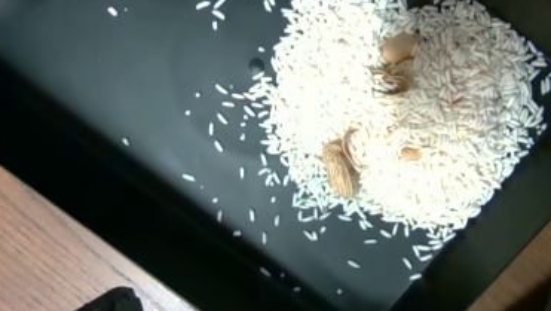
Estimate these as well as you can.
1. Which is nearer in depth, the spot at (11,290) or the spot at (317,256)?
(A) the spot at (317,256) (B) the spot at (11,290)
A
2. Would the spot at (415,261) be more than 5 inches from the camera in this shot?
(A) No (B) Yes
B
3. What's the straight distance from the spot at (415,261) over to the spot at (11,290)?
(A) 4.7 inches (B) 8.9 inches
B
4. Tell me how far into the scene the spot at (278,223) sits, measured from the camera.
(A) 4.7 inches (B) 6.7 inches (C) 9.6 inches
C
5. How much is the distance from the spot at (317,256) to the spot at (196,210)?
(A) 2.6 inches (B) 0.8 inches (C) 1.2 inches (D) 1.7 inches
A
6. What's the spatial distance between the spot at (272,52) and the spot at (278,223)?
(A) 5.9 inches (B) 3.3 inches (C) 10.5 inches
B
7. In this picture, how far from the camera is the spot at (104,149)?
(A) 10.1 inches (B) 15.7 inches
A
